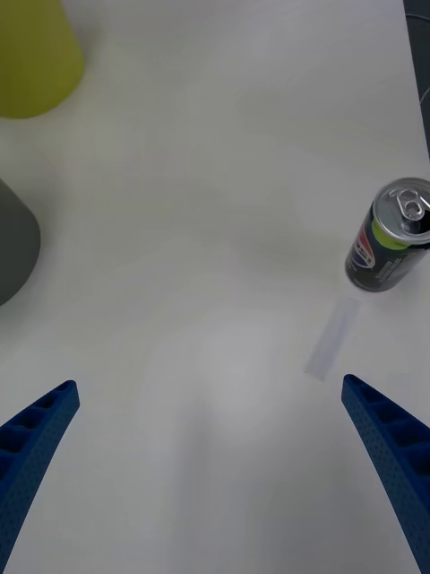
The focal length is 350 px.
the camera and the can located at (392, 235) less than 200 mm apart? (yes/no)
No.
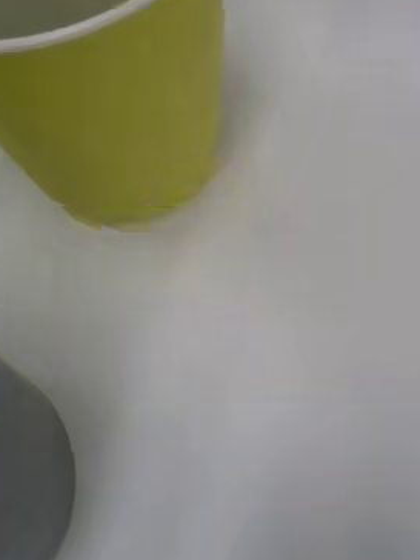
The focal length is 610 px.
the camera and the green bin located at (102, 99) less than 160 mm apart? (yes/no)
No.
